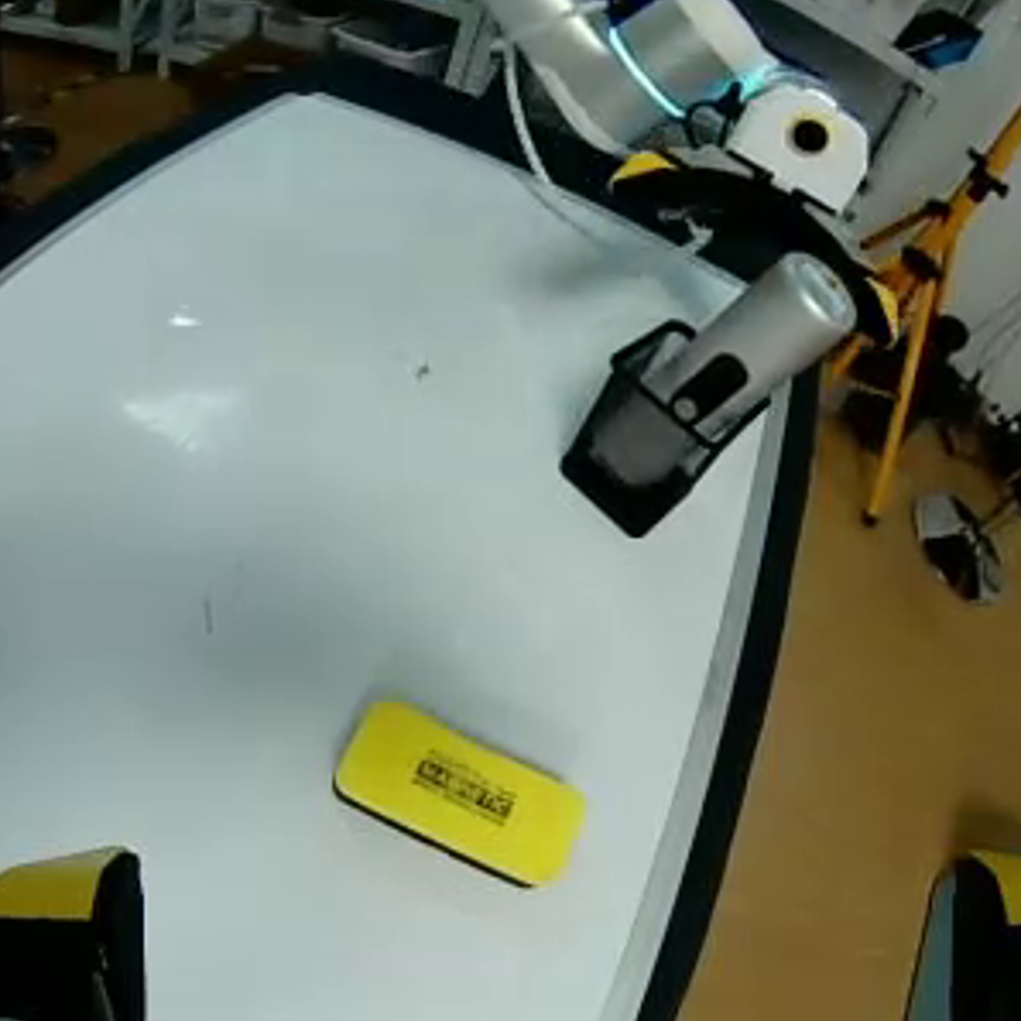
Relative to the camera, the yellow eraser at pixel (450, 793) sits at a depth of 30.4 centimetres.
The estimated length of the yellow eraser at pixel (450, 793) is 10.9 centimetres.
